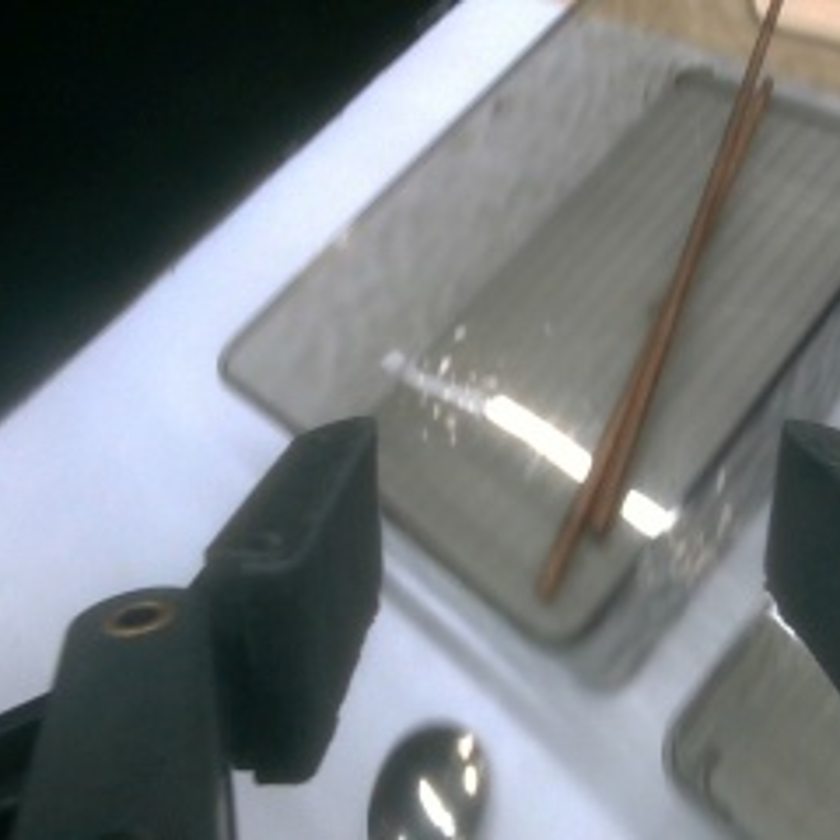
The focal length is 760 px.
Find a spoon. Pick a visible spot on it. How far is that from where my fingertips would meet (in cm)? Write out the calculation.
Where the fingertips would meet: at (566, 478), depth ≈ 11.2 cm
Spoon: at (428, 803), depth ≈ 23.8 cm
Ahead = object depth - fingertip depth = 23.8 - 11.2 = 12.6 cm
Right of the fingertips ≈ -3.3 cm
Down from the fingertips ≈ 11.2 cm
Straight-line distance = √(ahead² + right² + down²) = √(12.6² + (-3.3)² + 11.2²) = 17.2 cm
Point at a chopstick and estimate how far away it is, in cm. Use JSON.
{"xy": [593, 509], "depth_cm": 26.6}
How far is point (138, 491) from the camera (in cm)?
33.0
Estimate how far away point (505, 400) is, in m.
0.301
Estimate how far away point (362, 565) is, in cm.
8.5
